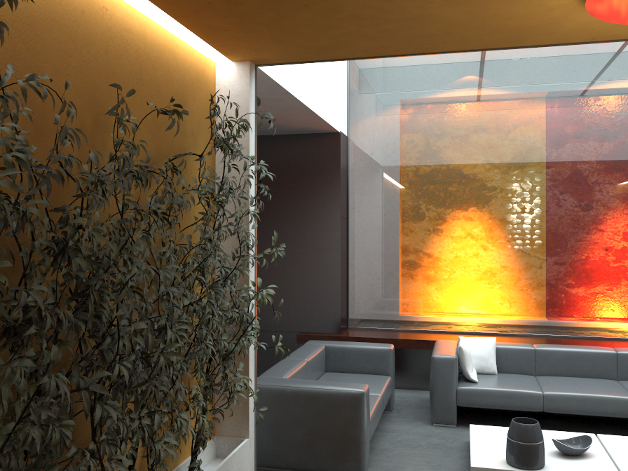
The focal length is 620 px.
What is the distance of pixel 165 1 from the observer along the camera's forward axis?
316 cm

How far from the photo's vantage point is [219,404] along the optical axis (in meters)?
4.33

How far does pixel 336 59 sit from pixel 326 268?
355cm

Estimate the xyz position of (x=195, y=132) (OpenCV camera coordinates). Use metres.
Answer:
(-0.76, -0.66, 4.00)

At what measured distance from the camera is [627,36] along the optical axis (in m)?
3.77

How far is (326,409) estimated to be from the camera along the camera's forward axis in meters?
4.60

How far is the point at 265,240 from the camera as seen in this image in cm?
758

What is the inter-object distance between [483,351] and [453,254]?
1.57 m

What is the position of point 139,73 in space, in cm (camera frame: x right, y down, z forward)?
(-93, -86, 330)

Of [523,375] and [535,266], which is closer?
[523,375]

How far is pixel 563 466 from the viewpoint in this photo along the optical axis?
14.7ft

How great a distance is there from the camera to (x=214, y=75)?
430 cm

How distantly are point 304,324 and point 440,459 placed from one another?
280 cm

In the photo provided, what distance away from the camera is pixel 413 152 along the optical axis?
300 inches

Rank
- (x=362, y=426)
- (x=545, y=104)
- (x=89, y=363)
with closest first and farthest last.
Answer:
1. (x=89, y=363)
2. (x=362, y=426)
3. (x=545, y=104)

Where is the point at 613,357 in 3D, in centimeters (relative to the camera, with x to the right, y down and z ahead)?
(292, 119, 612)

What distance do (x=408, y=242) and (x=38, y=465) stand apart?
5853mm

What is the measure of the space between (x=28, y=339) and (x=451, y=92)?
20.8ft

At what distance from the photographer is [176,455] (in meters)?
2.44

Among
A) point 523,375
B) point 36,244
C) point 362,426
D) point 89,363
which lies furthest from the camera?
point 523,375

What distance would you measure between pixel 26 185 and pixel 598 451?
14.7ft

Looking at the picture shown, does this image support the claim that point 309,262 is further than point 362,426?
Yes

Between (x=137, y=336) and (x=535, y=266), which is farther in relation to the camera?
(x=535, y=266)
